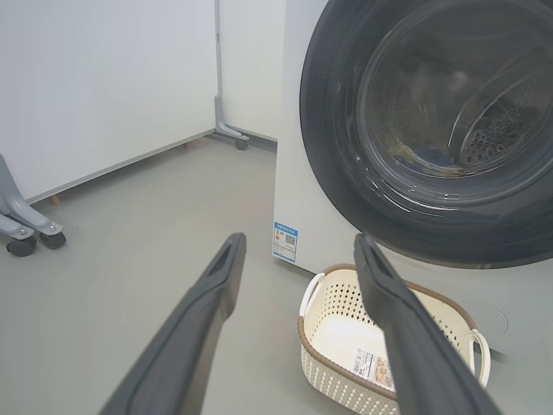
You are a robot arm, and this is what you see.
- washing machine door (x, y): (333, 144)
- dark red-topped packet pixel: Dark red-topped packet not found
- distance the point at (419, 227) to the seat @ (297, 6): Not found
